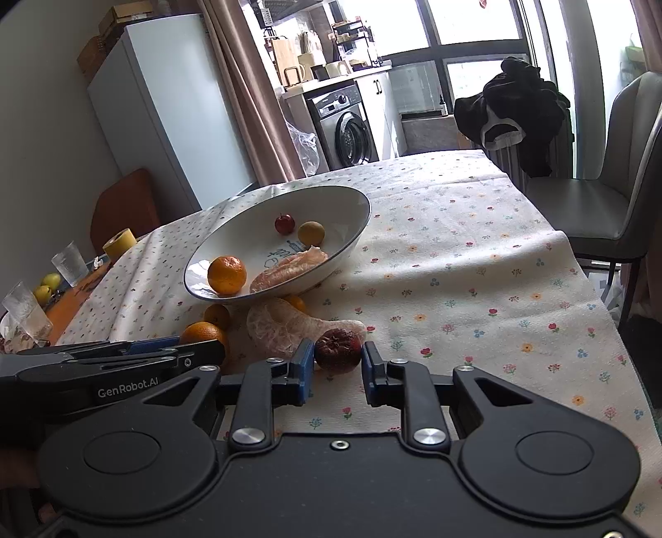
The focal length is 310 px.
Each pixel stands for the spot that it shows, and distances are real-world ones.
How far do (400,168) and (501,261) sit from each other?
0.30 metres

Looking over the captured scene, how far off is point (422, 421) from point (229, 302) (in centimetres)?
20.5

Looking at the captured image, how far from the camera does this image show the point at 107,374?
10.8 centimetres

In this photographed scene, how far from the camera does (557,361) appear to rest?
147 mm

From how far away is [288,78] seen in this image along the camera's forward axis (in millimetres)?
1503

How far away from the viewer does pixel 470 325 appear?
7.65 inches

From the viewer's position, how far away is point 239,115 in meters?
1.14

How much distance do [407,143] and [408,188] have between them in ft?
8.63

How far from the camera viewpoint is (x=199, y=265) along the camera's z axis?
0.32m

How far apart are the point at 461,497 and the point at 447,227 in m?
0.28

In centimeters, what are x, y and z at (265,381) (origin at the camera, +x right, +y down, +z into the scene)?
(-2.1, 3.1, 8.2)

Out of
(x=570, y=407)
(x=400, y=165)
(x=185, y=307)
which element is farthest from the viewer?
(x=400, y=165)

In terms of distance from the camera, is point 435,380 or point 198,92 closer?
point 435,380

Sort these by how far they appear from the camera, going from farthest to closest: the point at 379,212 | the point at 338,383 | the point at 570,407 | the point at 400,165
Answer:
1. the point at 400,165
2. the point at 379,212
3. the point at 338,383
4. the point at 570,407

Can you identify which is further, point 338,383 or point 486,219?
point 486,219

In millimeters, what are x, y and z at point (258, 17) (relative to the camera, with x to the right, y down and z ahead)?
(-445, -1404, 1215)

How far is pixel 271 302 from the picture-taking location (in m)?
0.23

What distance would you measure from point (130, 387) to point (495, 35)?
2900 millimetres

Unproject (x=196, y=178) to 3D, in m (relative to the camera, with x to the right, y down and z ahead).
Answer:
(-0.538, -0.353, 1.035)

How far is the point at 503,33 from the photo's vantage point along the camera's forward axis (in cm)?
166.2

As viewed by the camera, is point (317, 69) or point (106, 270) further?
point (317, 69)

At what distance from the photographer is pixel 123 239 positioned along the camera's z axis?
55.8 centimetres

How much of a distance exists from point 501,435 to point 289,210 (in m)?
0.36
